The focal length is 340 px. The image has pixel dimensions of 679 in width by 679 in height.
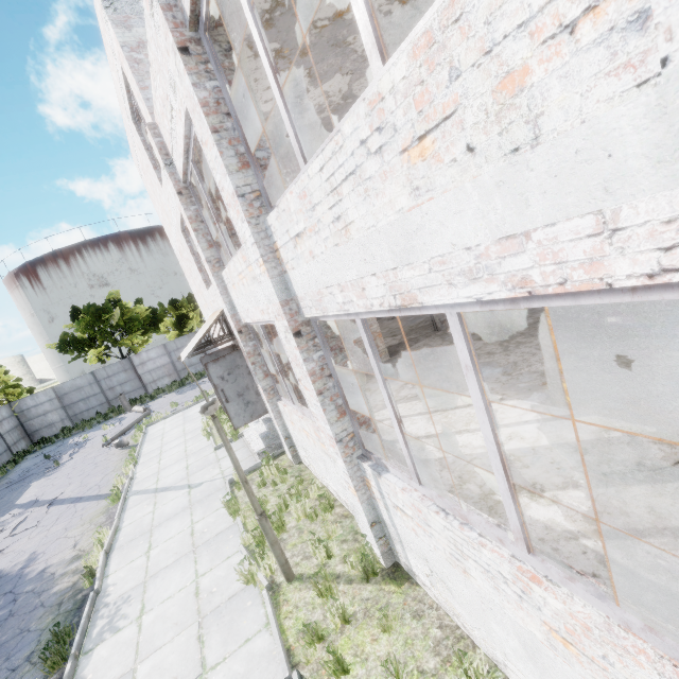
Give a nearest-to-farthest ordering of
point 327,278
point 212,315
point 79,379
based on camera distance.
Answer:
point 327,278
point 212,315
point 79,379

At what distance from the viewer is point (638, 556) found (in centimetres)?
308

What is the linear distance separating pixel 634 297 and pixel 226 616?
6885 millimetres

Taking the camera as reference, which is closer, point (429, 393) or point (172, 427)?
point (429, 393)

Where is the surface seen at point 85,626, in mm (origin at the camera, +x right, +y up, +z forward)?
(-4692, -5300, 6270)

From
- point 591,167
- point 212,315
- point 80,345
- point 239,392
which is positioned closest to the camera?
point 591,167

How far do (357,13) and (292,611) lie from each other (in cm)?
684

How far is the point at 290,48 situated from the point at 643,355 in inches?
311

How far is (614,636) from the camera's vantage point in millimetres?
2066

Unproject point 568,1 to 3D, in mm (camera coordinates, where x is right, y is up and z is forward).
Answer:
(733, 1084, 1089)

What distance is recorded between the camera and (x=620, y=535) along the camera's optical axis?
3.31 m

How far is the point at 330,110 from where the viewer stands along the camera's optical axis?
7.76 meters

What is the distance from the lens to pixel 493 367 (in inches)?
309

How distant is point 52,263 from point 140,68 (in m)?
94.4

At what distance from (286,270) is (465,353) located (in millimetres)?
2661

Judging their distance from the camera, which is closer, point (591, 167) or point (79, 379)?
point (591, 167)

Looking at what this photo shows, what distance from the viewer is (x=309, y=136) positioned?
8.70 m

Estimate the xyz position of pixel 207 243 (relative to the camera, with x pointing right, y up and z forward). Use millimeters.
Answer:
(-3192, 2320, 8203)

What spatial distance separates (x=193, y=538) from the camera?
7.78m

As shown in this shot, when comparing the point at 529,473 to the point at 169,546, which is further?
the point at 169,546

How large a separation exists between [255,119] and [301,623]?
6.90 metres

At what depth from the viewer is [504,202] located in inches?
60.4

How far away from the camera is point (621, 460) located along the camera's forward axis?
4129mm
